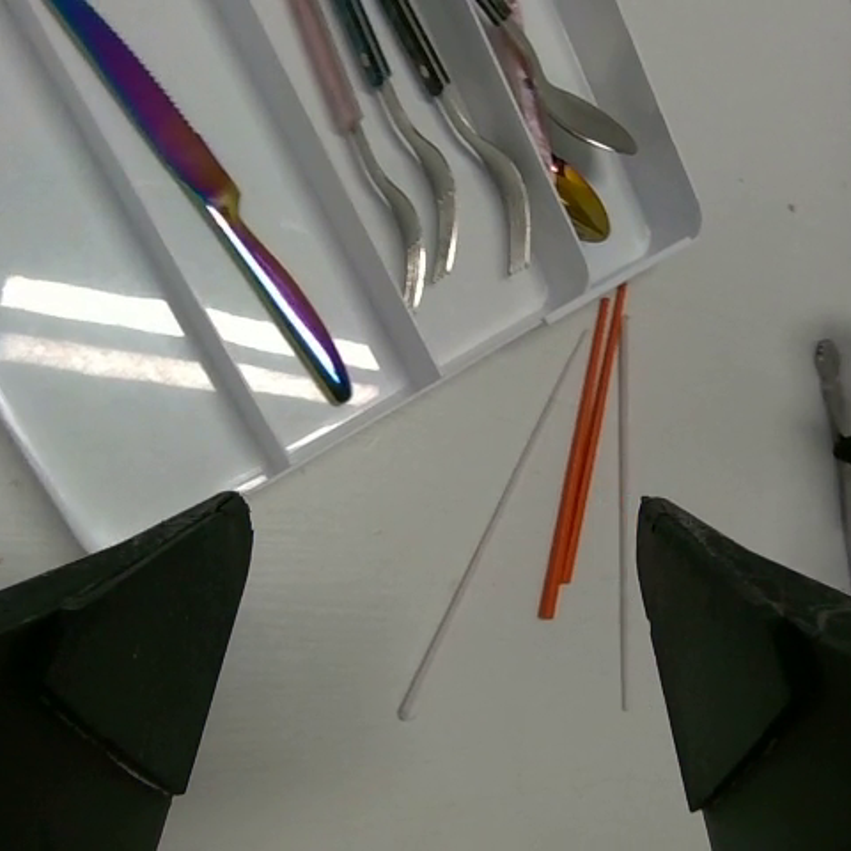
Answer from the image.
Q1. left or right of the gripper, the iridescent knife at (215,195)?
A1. Left

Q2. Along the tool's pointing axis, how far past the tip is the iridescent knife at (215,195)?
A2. 187 millimetres

